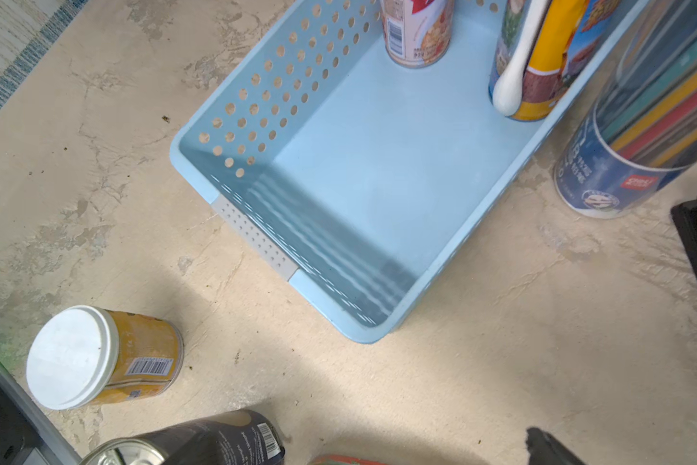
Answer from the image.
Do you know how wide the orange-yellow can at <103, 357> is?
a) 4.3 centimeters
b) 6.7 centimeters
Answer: b) 6.7 centimeters
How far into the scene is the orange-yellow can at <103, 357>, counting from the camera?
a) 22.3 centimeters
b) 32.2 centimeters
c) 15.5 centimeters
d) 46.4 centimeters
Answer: a) 22.3 centimeters
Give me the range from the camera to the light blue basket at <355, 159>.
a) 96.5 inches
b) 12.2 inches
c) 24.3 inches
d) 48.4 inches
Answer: b) 12.2 inches
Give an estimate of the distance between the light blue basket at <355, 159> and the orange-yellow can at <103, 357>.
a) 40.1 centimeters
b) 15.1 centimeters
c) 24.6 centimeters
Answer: c) 24.6 centimeters
